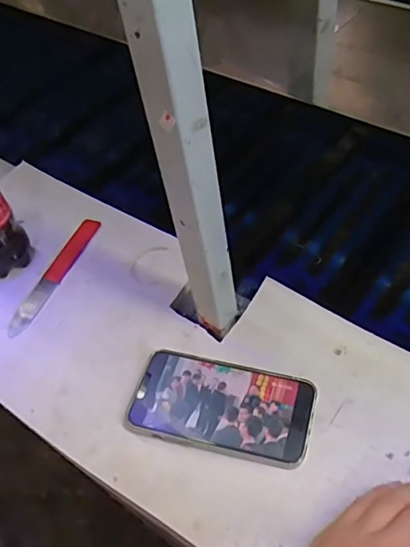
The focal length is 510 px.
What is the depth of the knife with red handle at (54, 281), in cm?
58.3
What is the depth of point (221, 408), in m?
0.460
